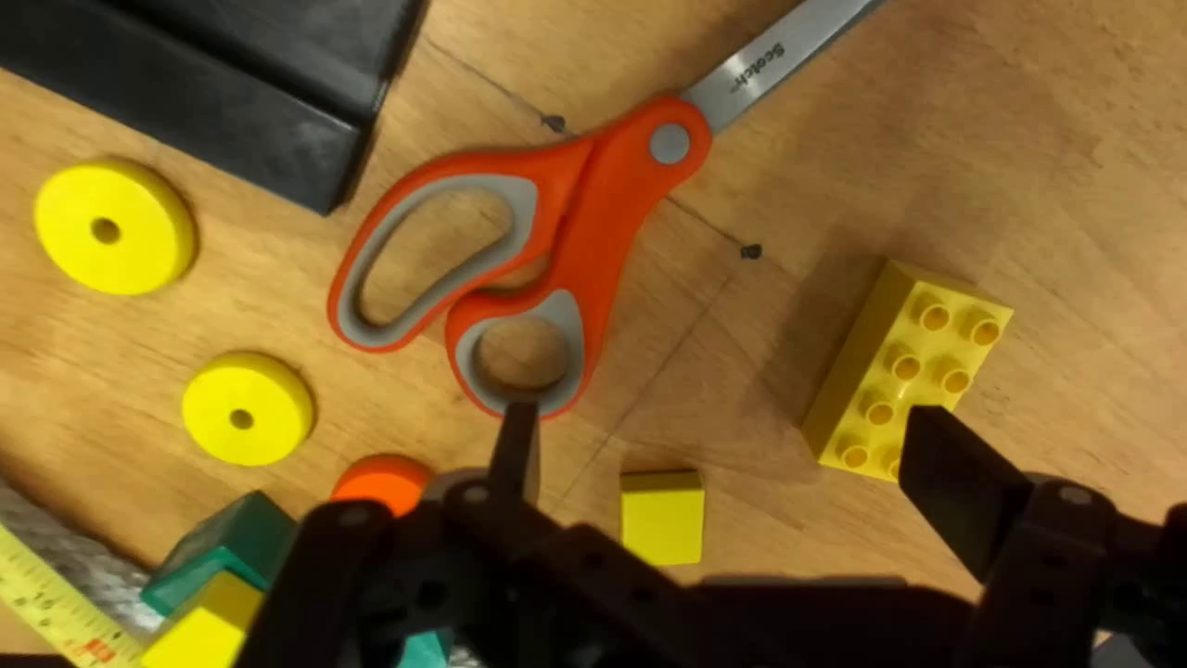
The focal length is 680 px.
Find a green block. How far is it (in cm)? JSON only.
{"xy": [241, 539], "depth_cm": 21.5}
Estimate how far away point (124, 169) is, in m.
0.180
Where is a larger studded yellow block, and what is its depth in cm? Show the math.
Position in the image: (929, 326)
Edge pixels: (847, 470), (954, 280)
Apparent span = sqrt((954 - 847)**2 + (470 - 280)**2) = 218 px
True span ~ 6.4 cm
Distance = focal length * true span / apparent span = 680 * 6.4 / 218 = 20.0 cm
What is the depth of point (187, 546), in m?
0.223
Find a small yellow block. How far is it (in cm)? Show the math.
Position in the image: (661, 494)
Edge pixels: (621, 518), (703, 518)
Apparent span = 703 - 621 = 82 px
True span ~ 2.8 cm
Distance = focal length * true span / apparent span = 680 * 2.8 / 82 = 23.2 cm
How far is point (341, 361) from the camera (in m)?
0.213
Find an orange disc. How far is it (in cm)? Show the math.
Position in the image: (385, 479)
Edge pixels: (345, 472), (422, 492)
Apparent span = sqrt((422 - 345)**2 + (492 - 472)**2) = 80 px
True span ~ 2.6 cm
Distance = focal length * true span / apparent span = 680 * 2.6 / 80 = 22.1 cm
